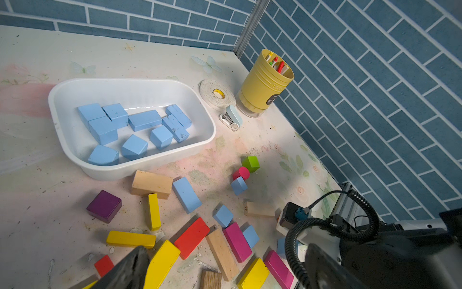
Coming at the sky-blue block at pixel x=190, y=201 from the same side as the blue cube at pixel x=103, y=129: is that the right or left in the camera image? left
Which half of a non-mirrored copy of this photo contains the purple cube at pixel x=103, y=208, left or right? left
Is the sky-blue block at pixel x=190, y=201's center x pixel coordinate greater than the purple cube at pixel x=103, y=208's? yes
